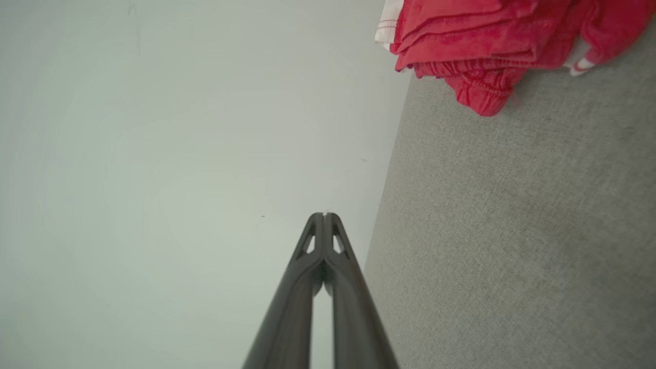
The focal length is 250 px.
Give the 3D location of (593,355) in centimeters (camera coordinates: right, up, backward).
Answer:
(11.4, -7.2, -10.1)

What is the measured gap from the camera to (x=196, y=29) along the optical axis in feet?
1.493

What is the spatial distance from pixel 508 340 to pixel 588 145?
11.5cm

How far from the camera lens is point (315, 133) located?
0.534 m

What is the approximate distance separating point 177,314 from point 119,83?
55.1 cm

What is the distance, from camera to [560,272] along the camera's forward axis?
11.9 centimetres

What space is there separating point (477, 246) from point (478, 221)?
18 mm

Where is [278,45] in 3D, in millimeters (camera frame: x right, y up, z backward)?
(-92, 265, -477)

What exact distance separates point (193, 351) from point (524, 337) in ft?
2.652

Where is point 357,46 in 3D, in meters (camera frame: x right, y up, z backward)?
(0.059, 0.268, -0.485)

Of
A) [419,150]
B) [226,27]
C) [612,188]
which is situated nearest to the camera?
[612,188]

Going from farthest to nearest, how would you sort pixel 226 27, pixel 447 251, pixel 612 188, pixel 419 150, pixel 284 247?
1. pixel 284 247
2. pixel 226 27
3. pixel 419 150
4. pixel 447 251
5. pixel 612 188

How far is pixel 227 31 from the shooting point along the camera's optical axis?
1.515 ft

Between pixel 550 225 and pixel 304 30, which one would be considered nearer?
pixel 550 225

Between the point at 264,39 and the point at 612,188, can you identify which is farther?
the point at 264,39

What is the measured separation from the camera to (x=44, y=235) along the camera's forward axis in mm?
551

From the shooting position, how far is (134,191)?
21.12 inches

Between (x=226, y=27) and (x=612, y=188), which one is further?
(x=226, y=27)

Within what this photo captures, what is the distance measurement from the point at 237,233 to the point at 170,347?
400 mm

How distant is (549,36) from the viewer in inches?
3.99

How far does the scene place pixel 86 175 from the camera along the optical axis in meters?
0.522

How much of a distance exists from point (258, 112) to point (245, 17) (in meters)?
0.171

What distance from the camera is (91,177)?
524 mm
